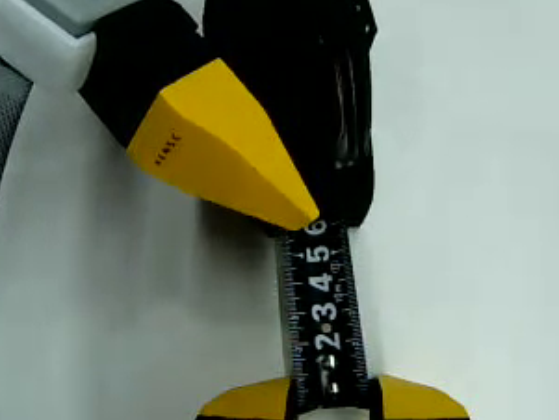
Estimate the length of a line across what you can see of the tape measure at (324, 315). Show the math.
Real size ~ 2.3 cm
Endpoints: (283, 321), (357, 311)
Size in the image = sqrt((357 - 283)**2 + (321 - 311)**2) = 75 px
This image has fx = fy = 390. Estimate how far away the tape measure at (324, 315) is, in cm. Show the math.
Depth = focal length * real size / size in the image = 390 * 2.3 / 75 = 12.0 cm
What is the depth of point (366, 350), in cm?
13.2
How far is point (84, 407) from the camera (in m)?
0.12
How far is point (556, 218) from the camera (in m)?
0.15
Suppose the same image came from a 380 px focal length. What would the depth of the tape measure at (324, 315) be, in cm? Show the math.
Depth = focal length * real size / size in the image = 380 * 2.3 / 75 = 11.7 cm
